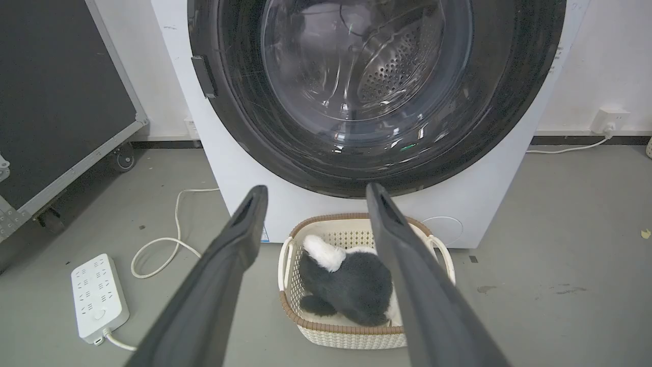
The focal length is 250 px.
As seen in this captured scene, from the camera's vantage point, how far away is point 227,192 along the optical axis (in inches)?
21.69

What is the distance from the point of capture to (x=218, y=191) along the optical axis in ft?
2.925

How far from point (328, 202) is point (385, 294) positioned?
0.210 meters

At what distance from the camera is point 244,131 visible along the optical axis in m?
0.419

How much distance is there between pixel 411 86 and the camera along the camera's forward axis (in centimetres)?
41.0

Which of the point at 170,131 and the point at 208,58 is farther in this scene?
the point at 170,131

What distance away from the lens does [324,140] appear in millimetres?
460

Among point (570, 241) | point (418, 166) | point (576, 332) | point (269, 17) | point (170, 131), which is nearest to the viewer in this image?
point (269, 17)

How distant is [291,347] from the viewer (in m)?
0.484

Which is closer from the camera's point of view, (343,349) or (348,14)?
(348,14)

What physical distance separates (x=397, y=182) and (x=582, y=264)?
1.863ft

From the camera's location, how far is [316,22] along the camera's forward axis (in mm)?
364

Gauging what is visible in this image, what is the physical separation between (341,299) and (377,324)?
3.00 inches

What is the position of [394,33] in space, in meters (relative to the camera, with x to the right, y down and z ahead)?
(0.105, -0.218, 0.367)

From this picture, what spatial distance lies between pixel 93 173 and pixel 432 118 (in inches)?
54.01

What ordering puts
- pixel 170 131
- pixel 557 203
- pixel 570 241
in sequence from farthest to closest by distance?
pixel 170 131, pixel 557 203, pixel 570 241

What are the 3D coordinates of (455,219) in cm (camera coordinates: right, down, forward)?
(28.9, 9.3, 54.3)

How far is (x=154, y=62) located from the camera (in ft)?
3.041

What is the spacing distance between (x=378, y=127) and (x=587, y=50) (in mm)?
894

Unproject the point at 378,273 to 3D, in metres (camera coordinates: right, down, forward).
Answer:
(0.103, 0.181, 0.467)

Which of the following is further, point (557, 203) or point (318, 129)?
point (557, 203)

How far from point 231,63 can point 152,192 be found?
0.780m

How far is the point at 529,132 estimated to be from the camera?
0.406 meters
